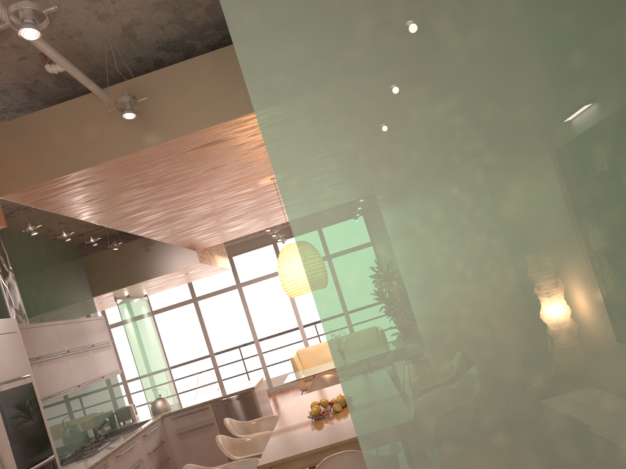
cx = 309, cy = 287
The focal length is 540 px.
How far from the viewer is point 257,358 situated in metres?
11.7

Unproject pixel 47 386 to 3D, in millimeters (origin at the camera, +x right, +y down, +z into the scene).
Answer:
(-2441, 936, 5043)

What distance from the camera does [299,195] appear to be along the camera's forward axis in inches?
75.5

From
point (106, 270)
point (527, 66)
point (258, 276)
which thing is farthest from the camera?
point (258, 276)

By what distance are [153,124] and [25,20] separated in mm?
1098

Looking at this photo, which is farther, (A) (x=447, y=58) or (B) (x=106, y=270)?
(B) (x=106, y=270)

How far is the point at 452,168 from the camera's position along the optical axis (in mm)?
1889

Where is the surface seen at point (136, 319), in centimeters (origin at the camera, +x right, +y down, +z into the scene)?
(-281, 53, 875)

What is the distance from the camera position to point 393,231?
190cm

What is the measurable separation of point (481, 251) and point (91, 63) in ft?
8.32

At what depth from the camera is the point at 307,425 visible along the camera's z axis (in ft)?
13.3

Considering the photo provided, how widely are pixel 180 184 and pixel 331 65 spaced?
2258mm

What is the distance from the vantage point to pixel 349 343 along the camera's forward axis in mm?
1906

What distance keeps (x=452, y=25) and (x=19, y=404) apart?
3.89m

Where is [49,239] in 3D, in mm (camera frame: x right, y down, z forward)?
(-3232, -587, 6712)

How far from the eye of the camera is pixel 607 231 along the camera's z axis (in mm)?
1859

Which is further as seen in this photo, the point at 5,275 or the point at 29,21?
the point at 5,275

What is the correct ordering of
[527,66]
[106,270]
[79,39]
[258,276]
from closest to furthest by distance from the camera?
[527,66]
[79,39]
[106,270]
[258,276]

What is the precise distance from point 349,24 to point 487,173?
0.72 meters

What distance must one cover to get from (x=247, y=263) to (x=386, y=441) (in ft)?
32.9

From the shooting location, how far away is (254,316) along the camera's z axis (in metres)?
11.7

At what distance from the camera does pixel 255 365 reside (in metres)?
11.7

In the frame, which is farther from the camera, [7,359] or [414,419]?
[7,359]
